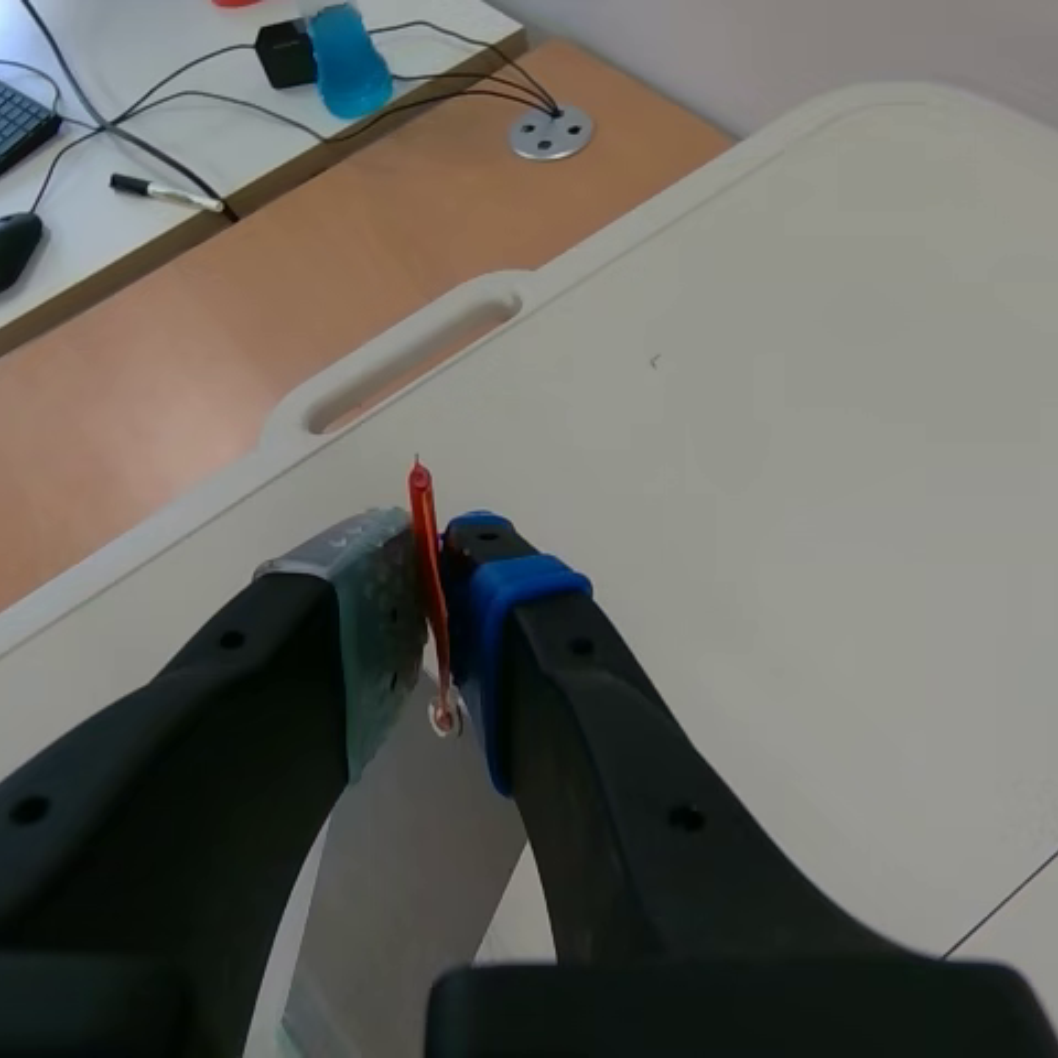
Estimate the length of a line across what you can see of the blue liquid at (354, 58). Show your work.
Actual size: about 5.7 cm
Edges: (317, 70), (376, 51)
Size in pixels = sqrt((376 - 317)^2 + (70 - 51)^2) = 62 px
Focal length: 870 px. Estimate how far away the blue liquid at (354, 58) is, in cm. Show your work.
Depth = focal length * actual size / size in pixels = 870 * 5.7 / 62 = 80.0 cm
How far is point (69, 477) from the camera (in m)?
0.653
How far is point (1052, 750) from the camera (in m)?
0.239
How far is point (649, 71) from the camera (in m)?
0.758
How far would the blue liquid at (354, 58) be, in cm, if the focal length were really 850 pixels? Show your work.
Depth = focal length * actual size / size in pixels = 850 * 5.7 / 62 = 78.1 cm
